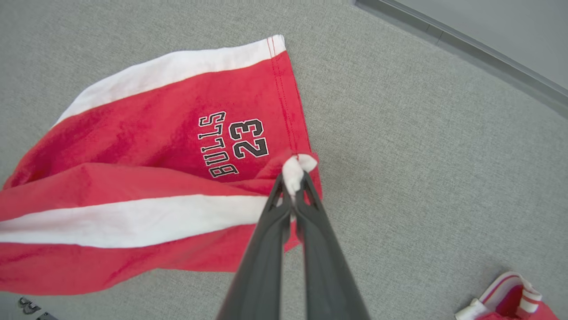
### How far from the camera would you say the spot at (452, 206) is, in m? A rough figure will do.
The spot at (452, 206) has a depth from the camera of 0.22 m.

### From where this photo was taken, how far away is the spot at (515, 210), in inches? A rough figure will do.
The depth of the spot at (515, 210) is 9 in.

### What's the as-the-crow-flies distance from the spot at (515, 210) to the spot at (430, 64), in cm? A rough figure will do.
The actual distance between the spot at (515, 210) and the spot at (430, 64) is close to 18 cm.

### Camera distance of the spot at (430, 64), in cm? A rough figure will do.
Along the camera's viewing axis, the spot at (430, 64) is 23 cm out.

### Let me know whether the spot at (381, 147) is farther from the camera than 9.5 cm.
yes

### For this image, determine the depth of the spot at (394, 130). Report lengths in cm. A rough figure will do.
Relative to the camera, the spot at (394, 130) sits at a depth of 22 cm.

